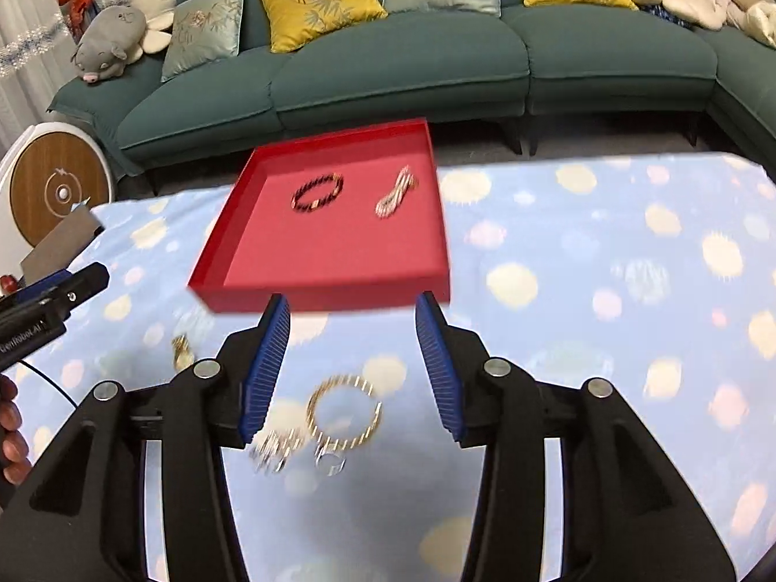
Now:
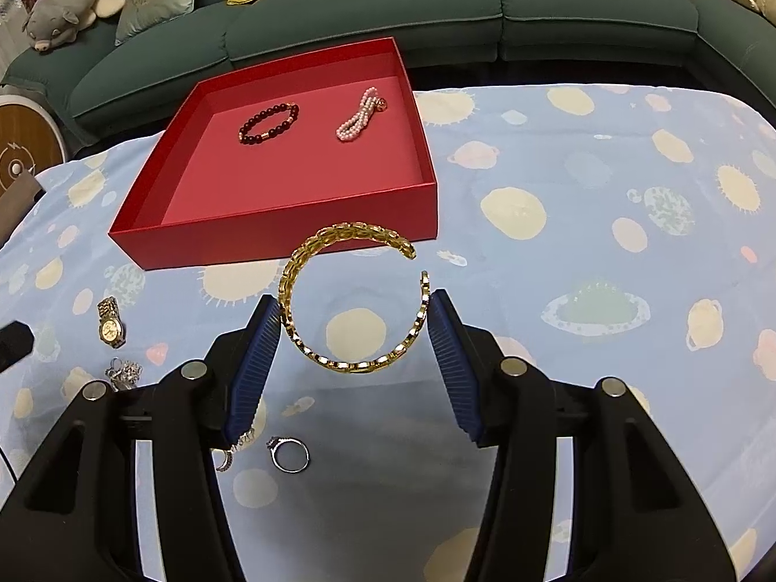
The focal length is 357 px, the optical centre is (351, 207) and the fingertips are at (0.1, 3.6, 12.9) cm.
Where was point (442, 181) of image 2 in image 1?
[455, 262]
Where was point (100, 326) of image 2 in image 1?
[175, 357]
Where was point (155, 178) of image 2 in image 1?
[221, 238]
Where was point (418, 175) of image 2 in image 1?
[438, 251]
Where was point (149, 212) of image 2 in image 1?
[216, 267]
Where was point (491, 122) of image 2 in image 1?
[503, 202]
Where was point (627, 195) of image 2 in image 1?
[611, 269]
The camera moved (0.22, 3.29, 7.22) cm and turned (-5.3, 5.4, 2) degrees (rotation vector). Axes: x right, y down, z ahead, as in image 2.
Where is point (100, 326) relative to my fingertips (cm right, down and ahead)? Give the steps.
Match in image 1: (175, 357)
Lens distortion: too large to triangulate
Estimated depth ≈ 21.8 cm
Right of the camera ≈ -19.7 cm
Down from the camera ≈ 9.4 cm
From the fingertips = (right, down, depth) − fingertips = (-19.7, 9.4, 21.8) − (0.1, 3.6, 12.9) = (-19.8, 5.8, 8.9) cm
Between the fingers? no
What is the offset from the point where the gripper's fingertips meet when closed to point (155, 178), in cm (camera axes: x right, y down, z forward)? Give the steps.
Match in image 1: (221, 238)
Lens distortion: too large to triangulate
Estimated depth ≈ 29.5 cm
Right of the camera ≈ -18.1 cm
Down from the camera ≈ -2.6 cm
From the fingertips = (right, down, depth) − fingertips = (-18.1, -2.6, 29.5) − (0.1, 3.6, 12.9) = (-18.2, -6.2, 16.6) cm
Between the fingers? no
